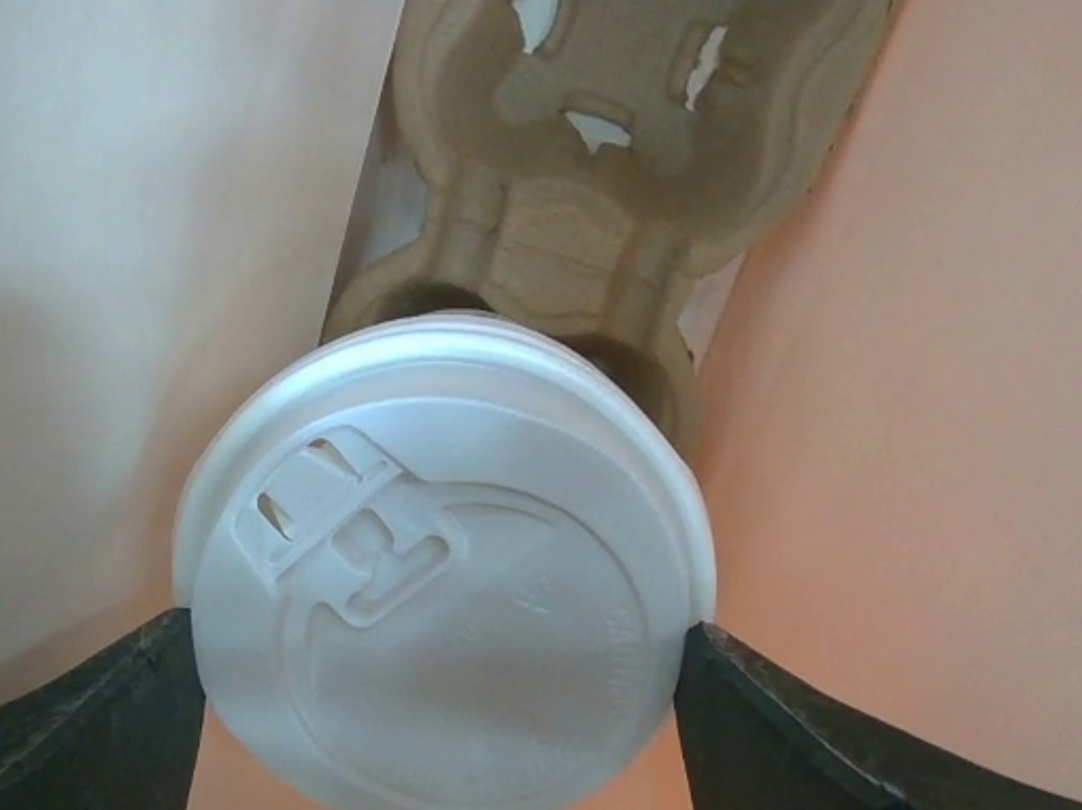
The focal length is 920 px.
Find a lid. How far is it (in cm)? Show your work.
Location: (447, 543)
Edge pixels: (259, 394), (627, 762)
Span in the image = √((627 - 259)² + (762 - 394)²) = 520 px
Actual span ≈ 8.1 cm
Distance = focal length · actual span / span in the image = 920 · 8.1 / 520 = 14.3 cm
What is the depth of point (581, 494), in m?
0.13
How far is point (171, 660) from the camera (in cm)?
12.7
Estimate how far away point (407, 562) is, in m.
0.14
